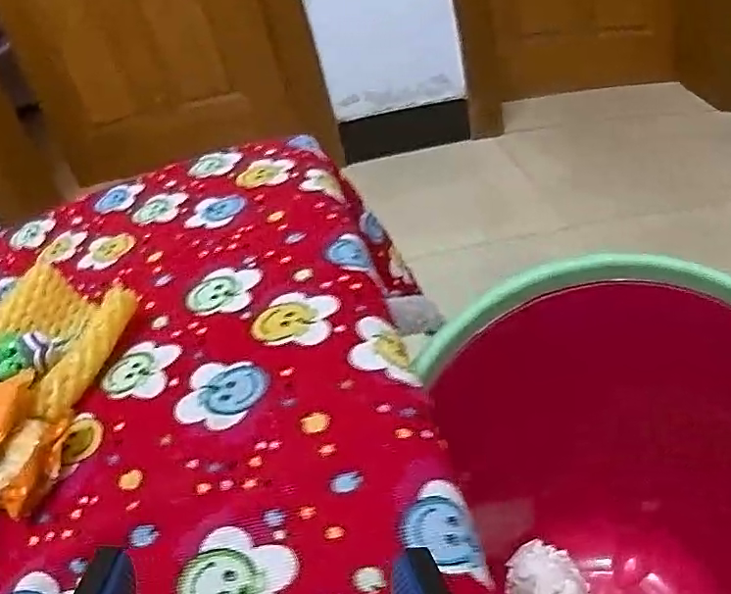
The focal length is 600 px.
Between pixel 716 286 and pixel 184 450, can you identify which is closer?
pixel 184 450

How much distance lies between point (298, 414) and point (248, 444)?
2.2cm

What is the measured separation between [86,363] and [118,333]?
0.074ft

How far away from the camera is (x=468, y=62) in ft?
4.88

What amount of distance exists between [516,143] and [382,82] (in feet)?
1.27

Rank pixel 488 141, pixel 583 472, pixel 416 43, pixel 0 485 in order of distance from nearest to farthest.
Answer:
pixel 0 485, pixel 583 472, pixel 416 43, pixel 488 141

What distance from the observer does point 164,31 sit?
1.53m

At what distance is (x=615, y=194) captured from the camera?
1331 mm

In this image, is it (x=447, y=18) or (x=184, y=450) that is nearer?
(x=184, y=450)

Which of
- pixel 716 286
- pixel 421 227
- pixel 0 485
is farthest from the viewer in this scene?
pixel 421 227

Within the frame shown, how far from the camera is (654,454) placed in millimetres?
342

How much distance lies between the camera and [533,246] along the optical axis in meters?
1.22

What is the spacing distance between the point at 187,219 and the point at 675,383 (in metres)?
0.30

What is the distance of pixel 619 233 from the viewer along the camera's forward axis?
121.1 centimetres

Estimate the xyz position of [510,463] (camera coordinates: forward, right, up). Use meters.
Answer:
(0.353, 0.090, -0.098)

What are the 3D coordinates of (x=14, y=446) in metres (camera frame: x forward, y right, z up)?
(0.203, -0.137, -0.055)

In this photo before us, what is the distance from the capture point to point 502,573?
1.298 ft

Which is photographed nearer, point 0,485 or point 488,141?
point 0,485

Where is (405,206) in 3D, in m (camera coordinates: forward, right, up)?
(1.405, 0.095, 0.212)

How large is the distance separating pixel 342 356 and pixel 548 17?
5.786 ft

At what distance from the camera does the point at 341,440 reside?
8.18 inches

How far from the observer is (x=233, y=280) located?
29.8 cm

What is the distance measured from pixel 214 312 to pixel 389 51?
1.32 metres
